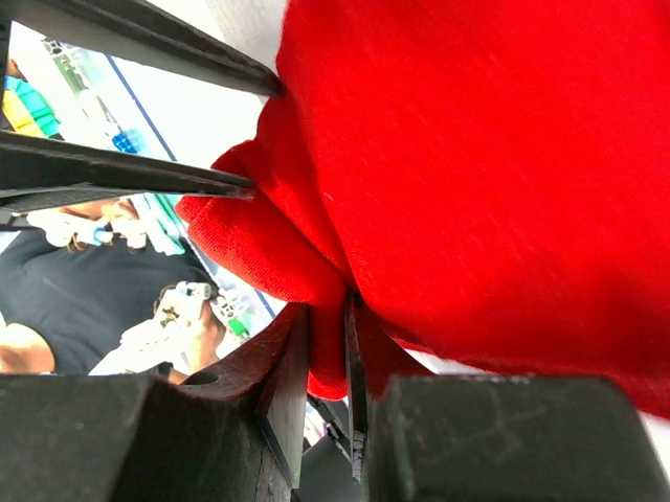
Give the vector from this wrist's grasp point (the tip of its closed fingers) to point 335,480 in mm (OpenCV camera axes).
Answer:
(-1, 167, 177)

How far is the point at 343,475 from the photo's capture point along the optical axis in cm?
32.9

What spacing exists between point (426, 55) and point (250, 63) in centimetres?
4.7

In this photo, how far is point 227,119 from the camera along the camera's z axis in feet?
0.563

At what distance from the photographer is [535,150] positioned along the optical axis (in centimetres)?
7.1

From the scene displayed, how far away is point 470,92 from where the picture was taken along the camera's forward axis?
0.238 feet

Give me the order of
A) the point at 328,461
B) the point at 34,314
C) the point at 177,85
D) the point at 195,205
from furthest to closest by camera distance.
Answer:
the point at 34,314 > the point at 328,461 > the point at 177,85 > the point at 195,205

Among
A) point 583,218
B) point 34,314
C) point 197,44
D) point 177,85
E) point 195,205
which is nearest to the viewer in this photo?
point 583,218

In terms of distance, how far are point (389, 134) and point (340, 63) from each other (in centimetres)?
1.7

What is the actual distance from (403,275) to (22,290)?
122.1 cm

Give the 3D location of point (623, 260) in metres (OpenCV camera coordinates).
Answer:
(0.048, 0.002, 0.070)

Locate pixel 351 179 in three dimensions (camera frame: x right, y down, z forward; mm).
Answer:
(2, -17, 98)

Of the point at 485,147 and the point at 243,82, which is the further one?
the point at 243,82

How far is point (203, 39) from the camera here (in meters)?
0.092

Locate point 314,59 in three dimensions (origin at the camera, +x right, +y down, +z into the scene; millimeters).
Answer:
(-6, -41, 88)

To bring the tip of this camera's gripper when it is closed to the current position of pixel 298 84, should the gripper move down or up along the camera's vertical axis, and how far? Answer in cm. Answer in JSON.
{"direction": "up", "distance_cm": 5.7}

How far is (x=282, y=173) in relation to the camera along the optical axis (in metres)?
0.116

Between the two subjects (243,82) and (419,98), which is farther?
(243,82)

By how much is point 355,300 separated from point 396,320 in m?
0.021

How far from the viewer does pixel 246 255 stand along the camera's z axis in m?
0.125

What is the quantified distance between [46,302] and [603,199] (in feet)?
4.036

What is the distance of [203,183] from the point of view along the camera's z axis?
100 mm

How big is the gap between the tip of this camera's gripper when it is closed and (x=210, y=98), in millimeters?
100

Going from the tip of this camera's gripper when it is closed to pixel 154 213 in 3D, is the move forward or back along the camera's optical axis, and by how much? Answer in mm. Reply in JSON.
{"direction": "forward", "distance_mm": 492}

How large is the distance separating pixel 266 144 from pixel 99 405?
93 millimetres

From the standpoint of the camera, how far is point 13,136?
0.079 metres

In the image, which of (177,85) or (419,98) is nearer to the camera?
(419,98)
